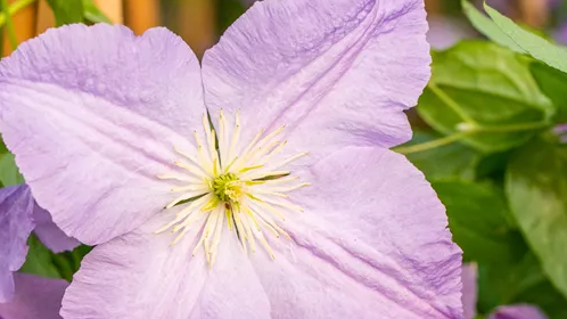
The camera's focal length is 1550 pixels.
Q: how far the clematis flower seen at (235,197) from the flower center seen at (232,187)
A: They're about 0.2 centimeters apart.
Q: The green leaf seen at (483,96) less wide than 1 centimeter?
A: nope
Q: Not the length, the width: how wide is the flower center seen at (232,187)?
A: roughly 3.2 centimeters
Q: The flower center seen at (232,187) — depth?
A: Roughly 31.5 centimeters from the viewpoint.
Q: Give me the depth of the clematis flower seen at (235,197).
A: 31.5 centimeters from the camera.
